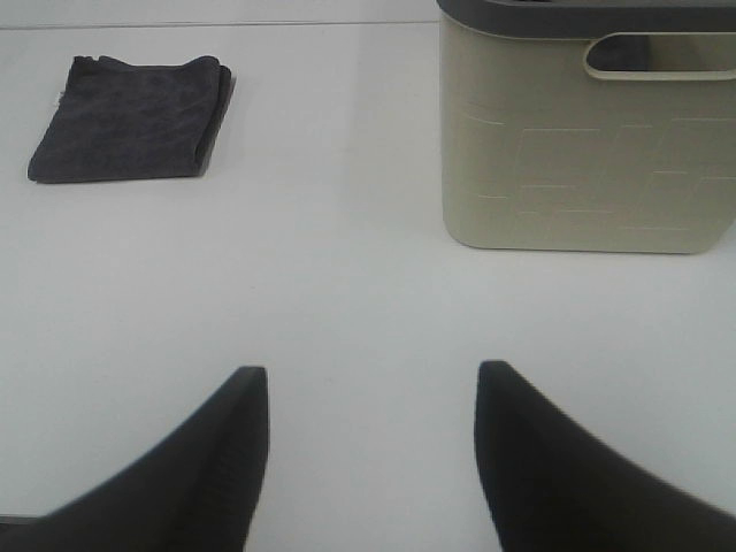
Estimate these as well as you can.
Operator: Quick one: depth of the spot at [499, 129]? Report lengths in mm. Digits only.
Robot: 361
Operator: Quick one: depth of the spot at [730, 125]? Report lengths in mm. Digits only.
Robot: 346
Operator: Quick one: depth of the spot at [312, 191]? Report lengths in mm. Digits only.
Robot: 512
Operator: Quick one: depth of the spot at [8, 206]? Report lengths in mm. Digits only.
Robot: 510
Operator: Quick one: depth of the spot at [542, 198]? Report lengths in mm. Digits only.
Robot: 409
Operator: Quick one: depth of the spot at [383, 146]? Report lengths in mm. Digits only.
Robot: 548
